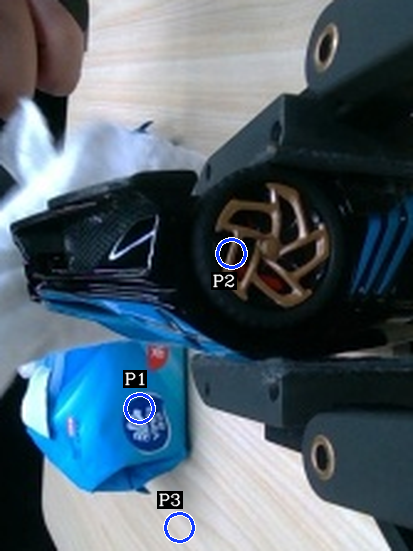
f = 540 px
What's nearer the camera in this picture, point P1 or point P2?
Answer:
point P2
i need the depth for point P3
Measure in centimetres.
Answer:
34.1
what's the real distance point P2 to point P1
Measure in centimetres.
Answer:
24.3
